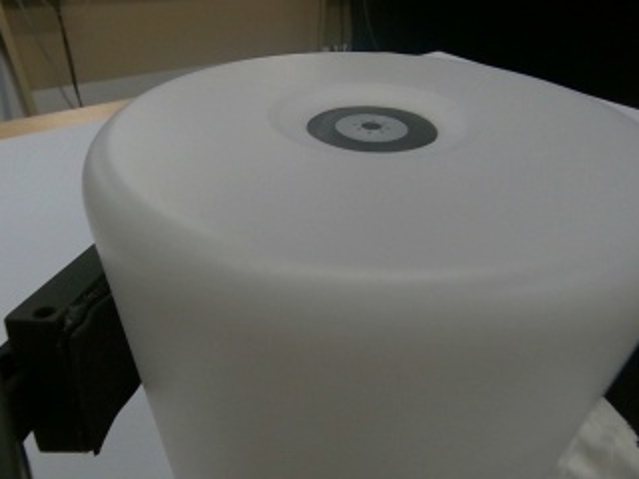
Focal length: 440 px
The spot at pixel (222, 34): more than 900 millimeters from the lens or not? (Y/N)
Y

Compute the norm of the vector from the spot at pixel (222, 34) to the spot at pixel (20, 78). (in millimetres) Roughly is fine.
707 millimeters

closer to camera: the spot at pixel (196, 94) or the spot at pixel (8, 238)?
the spot at pixel (196, 94)

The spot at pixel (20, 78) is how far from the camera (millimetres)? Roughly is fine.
1337 millimeters

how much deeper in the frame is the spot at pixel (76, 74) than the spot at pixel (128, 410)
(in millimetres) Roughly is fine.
1232 millimeters

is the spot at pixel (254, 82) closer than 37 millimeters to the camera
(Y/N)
N

